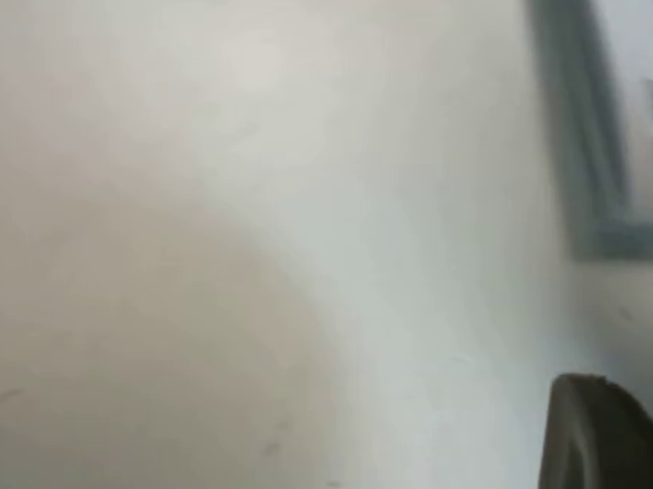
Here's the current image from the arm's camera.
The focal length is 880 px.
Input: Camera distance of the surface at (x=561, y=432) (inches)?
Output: 4.2
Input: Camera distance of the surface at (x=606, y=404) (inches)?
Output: 4.1
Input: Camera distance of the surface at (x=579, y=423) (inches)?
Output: 3.9
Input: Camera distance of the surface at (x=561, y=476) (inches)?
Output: 4.2
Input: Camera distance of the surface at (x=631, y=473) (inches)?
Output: 3.4
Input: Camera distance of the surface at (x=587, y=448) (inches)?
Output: 3.7
